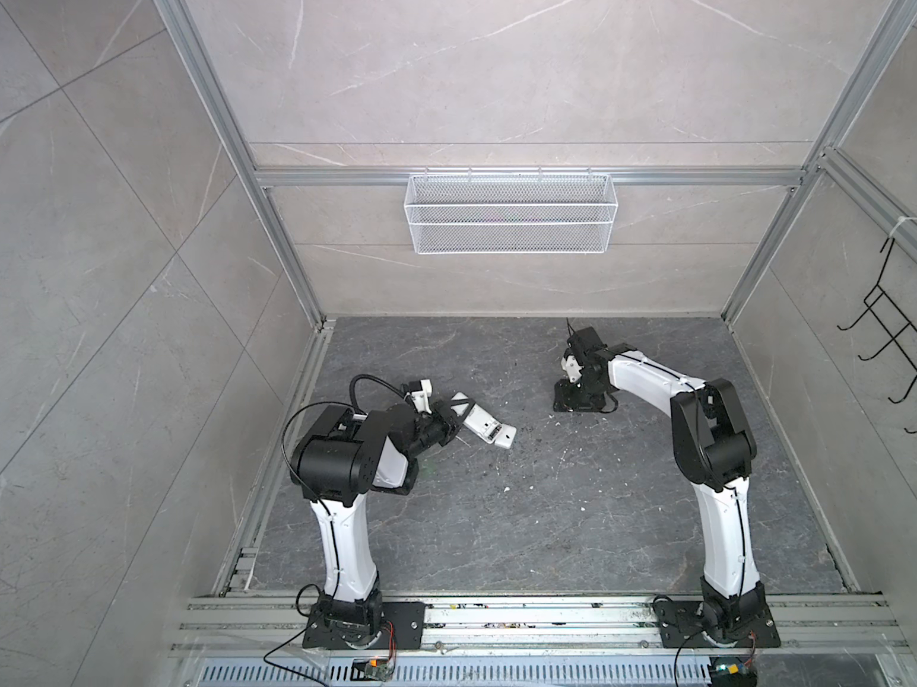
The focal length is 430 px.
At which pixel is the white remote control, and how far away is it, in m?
(481, 420), 0.941 m
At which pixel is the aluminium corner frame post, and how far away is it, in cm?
(871, 72), 78.0 cm
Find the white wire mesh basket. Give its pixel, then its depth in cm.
(470, 210), 97.7 cm
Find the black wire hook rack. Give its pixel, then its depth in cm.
(881, 303), 78.1 cm
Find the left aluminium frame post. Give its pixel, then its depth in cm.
(209, 65), 77.7 cm
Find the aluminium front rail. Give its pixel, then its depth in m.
(543, 627), 0.764 m
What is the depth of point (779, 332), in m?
1.086
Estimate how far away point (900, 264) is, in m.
0.752
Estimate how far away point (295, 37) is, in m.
0.752
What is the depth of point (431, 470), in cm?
94.0
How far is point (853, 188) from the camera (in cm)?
81.0
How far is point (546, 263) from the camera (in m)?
1.133
